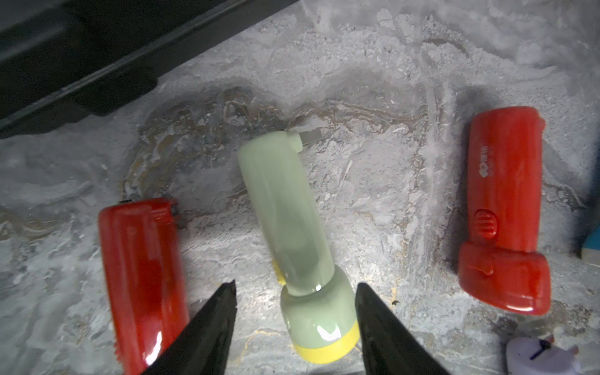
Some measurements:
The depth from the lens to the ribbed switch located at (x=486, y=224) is 5.5 in.
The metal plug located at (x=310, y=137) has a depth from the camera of 5.9 in.
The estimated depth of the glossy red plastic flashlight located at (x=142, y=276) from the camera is 4.4 in.
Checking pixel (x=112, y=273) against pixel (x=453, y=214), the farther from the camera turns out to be pixel (x=453, y=214).
